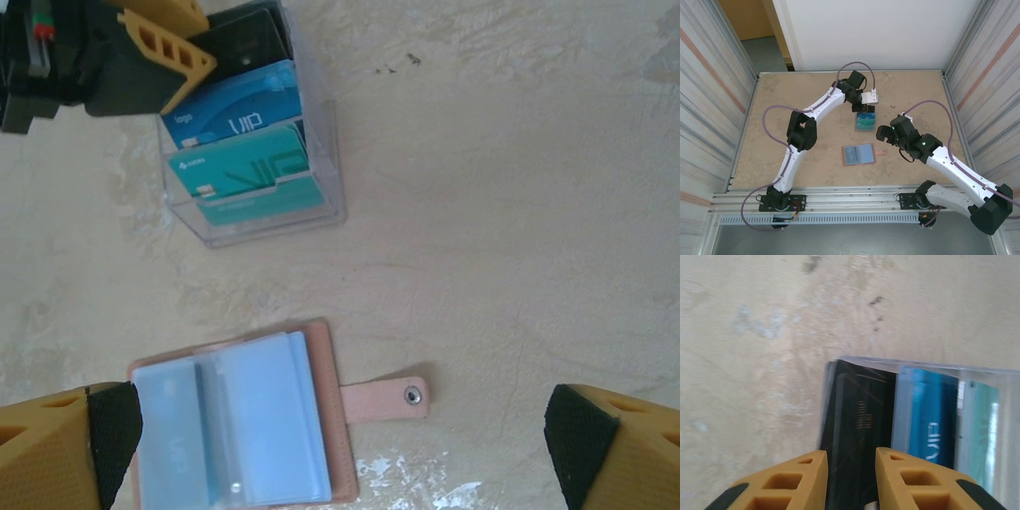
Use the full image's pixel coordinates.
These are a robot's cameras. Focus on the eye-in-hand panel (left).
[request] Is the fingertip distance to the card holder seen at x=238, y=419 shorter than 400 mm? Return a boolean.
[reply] true
